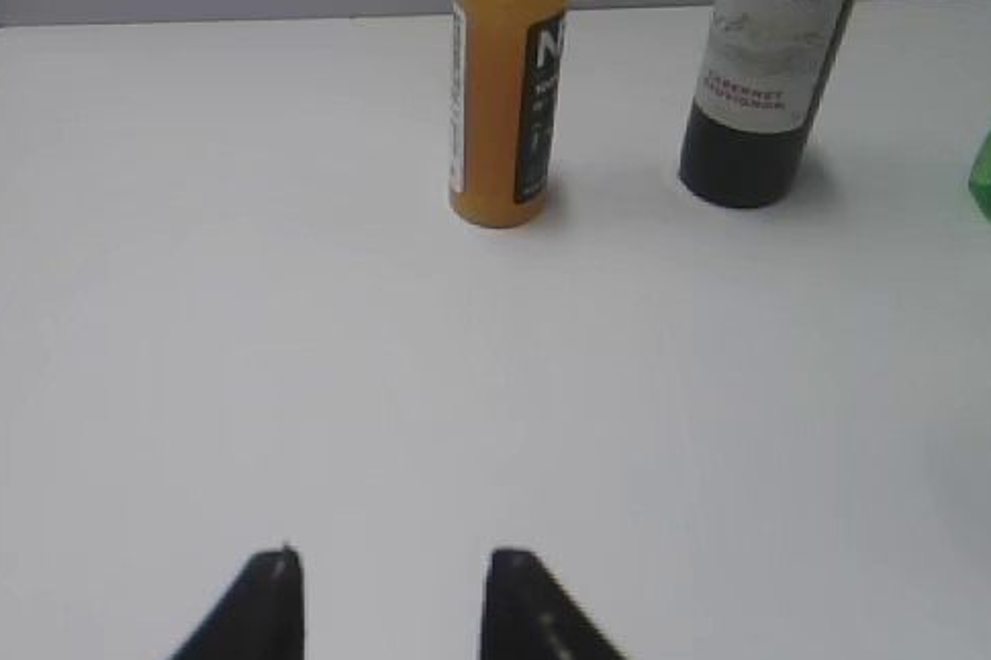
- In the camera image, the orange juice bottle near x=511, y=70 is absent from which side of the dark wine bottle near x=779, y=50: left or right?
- right
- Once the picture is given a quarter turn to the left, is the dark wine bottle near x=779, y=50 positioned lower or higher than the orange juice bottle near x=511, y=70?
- higher
